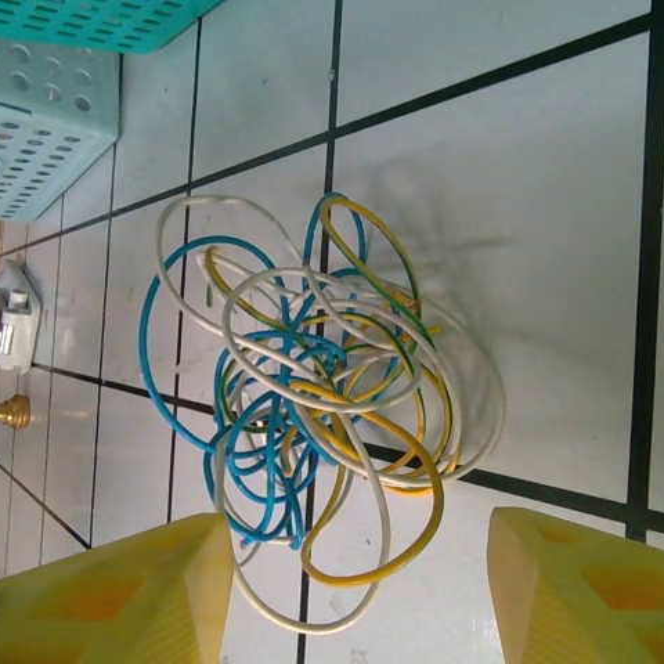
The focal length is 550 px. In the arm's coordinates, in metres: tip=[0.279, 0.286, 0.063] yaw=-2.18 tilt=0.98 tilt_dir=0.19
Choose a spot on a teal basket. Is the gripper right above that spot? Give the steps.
Teal basket: at (126, 26)
Where the gripper would land: (455, 518)
Gap right in the image ≈ -0.159 m
Gap up in the image ≈ 0.201 m
Image right, in the arm's axes = (cos(yaw), sin(yaw)) = (cos(-2.18), sin(-2.18)) = (-0.572, -0.820)
Image up, in the arm's axes = (-sin(yaw), cos(yaw)) = (0.820, -0.572)
Move = gap right × image right + gap up × image up = -0.159 × (-0.572, -0.820) + 0.201 × (0.820, -0.572) = (0.256, 0.015) m
Target = tip + move = (0.279, 0.286) + (0.256, 0.015) = (0.535, 0.301) m
Length of the move = √(0.256² + 0.015²) = 0.256 m
Lined up (within 0.02 m)? 0.256 ≥ 0.02, so no
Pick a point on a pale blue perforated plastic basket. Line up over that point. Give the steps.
Pale blue perforated plastic basket: at (11, 116)
Where the gripper would land: (455, 518)
Gap right in the image ≈ -0.234 m
Gap up in the image ≈ 0.180 m
Image right, in the arm's axes = (cos(yaw), sin(yaw)) = (cos(-2.18), sin(-2.18)) = (-0.572, -0.820)
Image up, in the arm's axes = (-sin(yaw), cos(yaw)) = (0.820, -0.572)
Move = gap right × image right + gap up × image up = -0.234 × (-0.572, -0.820) + 0.180 × (0.820, -0.572) = (0.281, 0.089) m
Target = tip + move = (0.279, 0.286) + (0.281, 0.089) = (0.560, 0.375) m
Length of the move = √(0.281² + 0.089²) = 0.295 m
Lined up before the move (within 0.02 m)? 0.295 ≥ 0.02, so no
